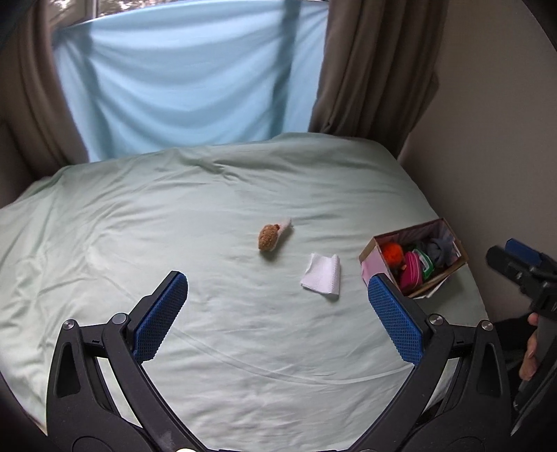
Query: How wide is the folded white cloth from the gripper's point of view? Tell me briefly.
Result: Looks like 8.7 centimetres.
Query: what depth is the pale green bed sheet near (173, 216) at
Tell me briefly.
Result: The depth is 55.9 centimetres.
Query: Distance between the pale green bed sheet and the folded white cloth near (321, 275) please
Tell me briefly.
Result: 43.1 centimetres
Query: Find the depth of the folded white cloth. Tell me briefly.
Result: Its depth is about 49.6 centimetres.
